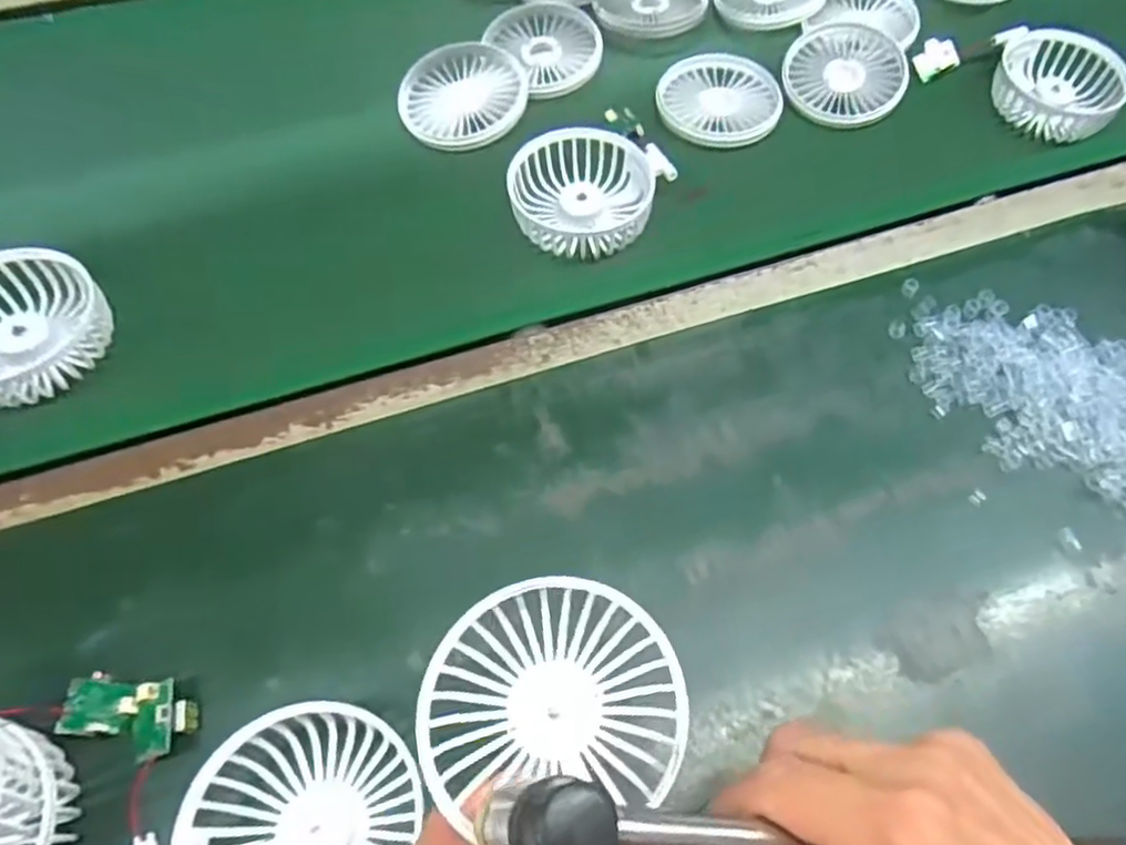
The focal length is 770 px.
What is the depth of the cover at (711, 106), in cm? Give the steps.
Endpoints: (655, 101), (783, 101)
Actual size ≈ 9.0 cm
Size in the image = 783 − 655 = 128 px
Distance = focal length × actual size / size in the image = 770 × 9.0 / 128 = 54.1 cm
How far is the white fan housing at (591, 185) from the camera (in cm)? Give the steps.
Endpoints: (506, 175), (676, 175)
Actual size ≈ 10.6 cm
Size in the image = 676 − 506 = 170 px
Distance = focal length × actual size / size in the image = 770 × 10.6 / 170 = 48.0 cm
